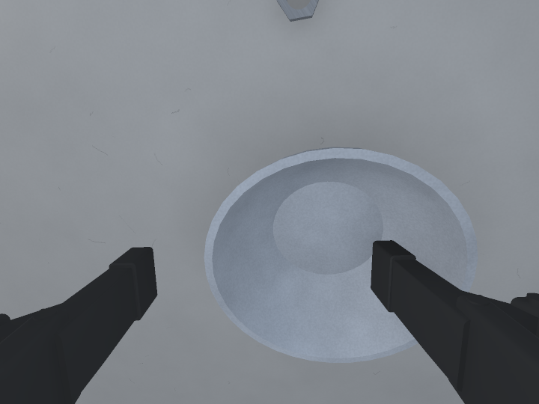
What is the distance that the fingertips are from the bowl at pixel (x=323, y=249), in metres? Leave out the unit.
0.031
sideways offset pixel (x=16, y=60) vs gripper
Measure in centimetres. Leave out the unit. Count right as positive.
-9.9
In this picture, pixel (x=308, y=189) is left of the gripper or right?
right
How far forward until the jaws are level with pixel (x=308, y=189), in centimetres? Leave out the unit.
0.7
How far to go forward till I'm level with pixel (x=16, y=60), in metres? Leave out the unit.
0.014
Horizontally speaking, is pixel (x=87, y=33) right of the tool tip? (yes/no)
no
